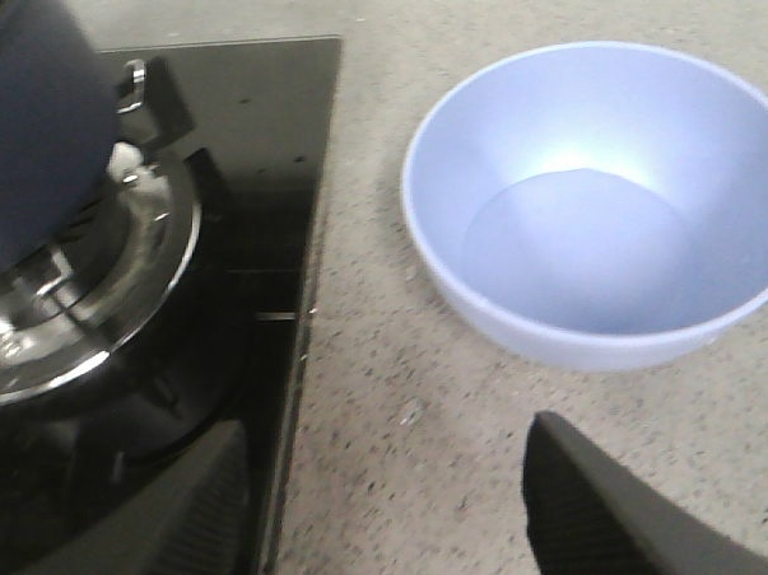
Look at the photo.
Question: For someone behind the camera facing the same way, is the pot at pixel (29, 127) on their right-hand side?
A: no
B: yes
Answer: A: no

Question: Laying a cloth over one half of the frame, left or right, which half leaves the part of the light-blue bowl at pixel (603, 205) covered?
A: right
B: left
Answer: A: right

